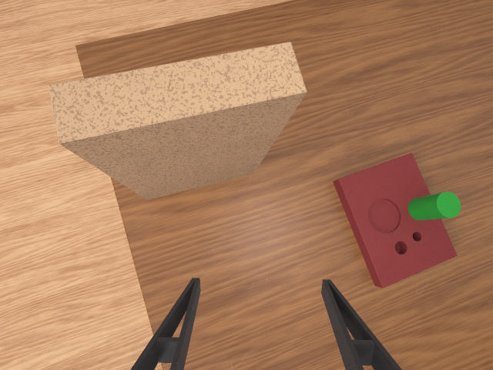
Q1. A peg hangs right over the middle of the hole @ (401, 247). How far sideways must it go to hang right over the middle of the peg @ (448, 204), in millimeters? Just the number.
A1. 50

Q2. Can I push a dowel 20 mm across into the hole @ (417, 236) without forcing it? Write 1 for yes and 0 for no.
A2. 0

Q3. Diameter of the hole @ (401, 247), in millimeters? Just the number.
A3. 15

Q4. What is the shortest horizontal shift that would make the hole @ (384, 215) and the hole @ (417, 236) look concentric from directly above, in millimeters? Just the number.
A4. 43

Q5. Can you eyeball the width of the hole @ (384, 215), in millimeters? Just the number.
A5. 39

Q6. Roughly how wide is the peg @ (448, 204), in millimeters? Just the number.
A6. 26

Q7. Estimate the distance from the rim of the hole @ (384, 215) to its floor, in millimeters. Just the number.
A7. 3

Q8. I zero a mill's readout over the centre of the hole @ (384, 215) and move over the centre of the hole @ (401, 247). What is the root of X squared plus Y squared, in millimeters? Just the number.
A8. 39

